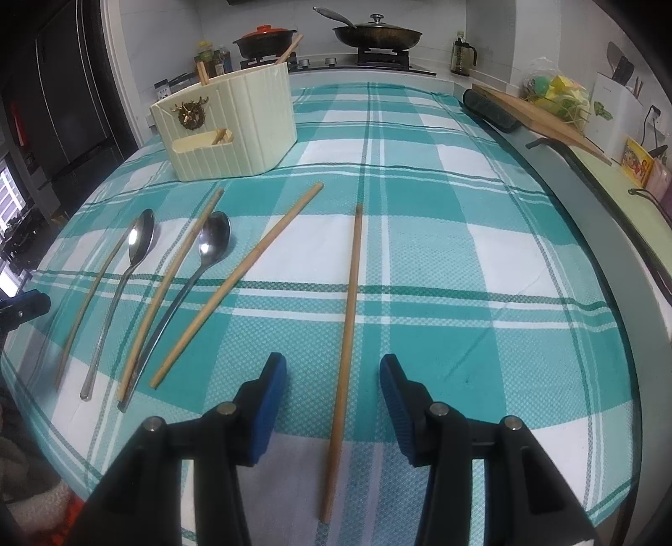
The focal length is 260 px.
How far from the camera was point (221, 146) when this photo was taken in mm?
237

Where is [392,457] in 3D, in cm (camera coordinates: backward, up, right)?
(-10.7, -8.3, 3.0)

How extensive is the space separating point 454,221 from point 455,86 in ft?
1.983

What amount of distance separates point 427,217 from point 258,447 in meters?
0.207

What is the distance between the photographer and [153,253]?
0.676ft

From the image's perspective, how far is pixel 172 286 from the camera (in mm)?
180

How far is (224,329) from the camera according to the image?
0.156m

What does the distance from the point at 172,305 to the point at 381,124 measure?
1.280ft

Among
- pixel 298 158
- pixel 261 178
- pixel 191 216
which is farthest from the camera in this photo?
pixel 298 158

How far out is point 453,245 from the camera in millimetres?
186

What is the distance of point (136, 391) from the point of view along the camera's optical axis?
12.9 centimetres

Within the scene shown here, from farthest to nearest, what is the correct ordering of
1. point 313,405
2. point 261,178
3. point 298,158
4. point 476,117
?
1. point 476,117
2. point 298,158
3. point 261,178
4. point 313,405

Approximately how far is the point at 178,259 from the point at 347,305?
150 millimetres

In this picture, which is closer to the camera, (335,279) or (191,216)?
(335,279)

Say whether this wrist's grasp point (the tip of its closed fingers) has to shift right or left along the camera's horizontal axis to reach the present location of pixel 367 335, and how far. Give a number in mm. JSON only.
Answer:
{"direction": "right", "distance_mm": 20}

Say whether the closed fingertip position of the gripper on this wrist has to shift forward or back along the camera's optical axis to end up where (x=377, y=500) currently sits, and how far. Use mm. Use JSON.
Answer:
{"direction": "back", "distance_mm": 36}

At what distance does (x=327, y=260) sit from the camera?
0.185 m

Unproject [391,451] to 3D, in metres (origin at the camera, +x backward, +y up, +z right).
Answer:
(-0.109, -0.081, 0.030)

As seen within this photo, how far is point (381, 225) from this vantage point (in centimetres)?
20.3

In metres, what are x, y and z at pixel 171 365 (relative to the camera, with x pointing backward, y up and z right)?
(-0.140, -0.049, -0.104)

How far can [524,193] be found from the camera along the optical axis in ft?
0.766

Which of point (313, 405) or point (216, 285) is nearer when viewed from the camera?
point (313, 405)

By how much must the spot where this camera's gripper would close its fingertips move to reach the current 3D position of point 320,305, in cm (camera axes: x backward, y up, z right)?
(-3.4, 2.7, -0.8)

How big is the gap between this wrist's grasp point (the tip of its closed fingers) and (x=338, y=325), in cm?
3.0

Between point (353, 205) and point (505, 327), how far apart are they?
0.523ft

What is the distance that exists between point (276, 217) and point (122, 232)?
212 mm

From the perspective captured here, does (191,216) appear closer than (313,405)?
No
